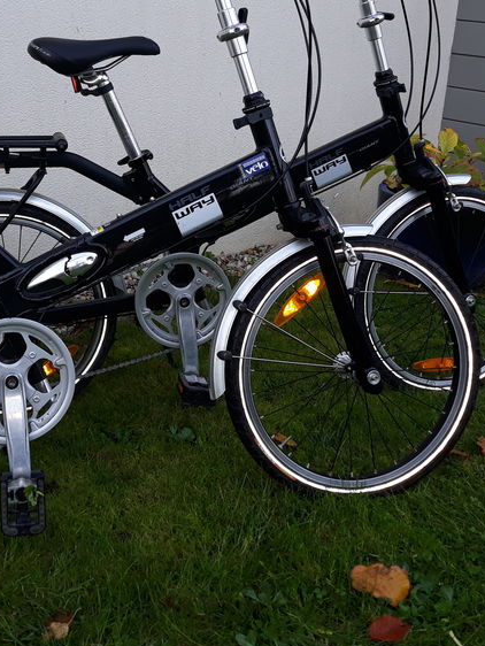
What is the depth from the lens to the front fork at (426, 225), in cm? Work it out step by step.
Edge pixels: (417, 140), (475, 288)
True span across the line of sight ≈ 34.7 cm
Span in pixels = √((475 − 417)² + (288 − 140)²) = 159 px
Focal length ≈ 900 px
Depth = focal length × true span ÷ span in pixels = 900 × 34.7 ÷ 159 = 196.4 cm
